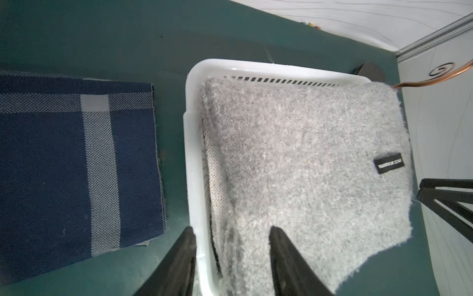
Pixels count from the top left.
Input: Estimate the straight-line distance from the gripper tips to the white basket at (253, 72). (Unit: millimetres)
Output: ~190 millimetres
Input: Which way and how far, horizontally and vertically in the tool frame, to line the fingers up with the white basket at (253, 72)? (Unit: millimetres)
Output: 25 millimetres to the right; 70 millimetres up
